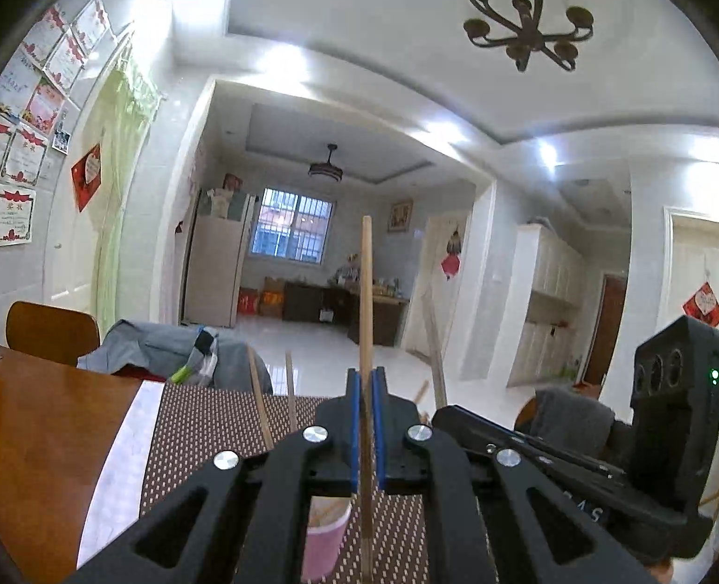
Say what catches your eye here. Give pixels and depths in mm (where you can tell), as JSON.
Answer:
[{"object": "wooden chair", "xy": [51, 330]}, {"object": "pink cup", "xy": [323, 542], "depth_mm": 167}, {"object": "light wooden chopstick", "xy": [366, 291], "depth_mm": 151}, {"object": "grey garment", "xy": [164, 349], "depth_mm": 585}, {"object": "wooden table", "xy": [43, 435]}]

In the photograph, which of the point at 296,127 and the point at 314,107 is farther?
the point at 296,127

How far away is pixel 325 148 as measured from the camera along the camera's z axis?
3.58 m

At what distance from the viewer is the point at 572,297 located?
338.8cm

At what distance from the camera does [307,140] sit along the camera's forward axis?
336.8 centimetres

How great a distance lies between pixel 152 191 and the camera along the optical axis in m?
1.59

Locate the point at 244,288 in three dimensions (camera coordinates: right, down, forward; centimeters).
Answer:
(-180.7, -6.3, 426.9)

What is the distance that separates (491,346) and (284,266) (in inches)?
132.88

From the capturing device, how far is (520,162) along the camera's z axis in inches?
95.26

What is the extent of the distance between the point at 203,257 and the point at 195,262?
128 mm

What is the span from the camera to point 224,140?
3214 millimetres

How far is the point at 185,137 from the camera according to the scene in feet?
5.31

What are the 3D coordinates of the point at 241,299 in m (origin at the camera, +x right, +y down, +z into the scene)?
(-1.831, 0.111, 4.207)

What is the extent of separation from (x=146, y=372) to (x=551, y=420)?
3.460 ft

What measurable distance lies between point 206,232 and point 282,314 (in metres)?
1.84

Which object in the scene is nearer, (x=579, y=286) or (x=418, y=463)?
(x=418, y=463)

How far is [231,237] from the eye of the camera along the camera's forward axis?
3241 millimetres
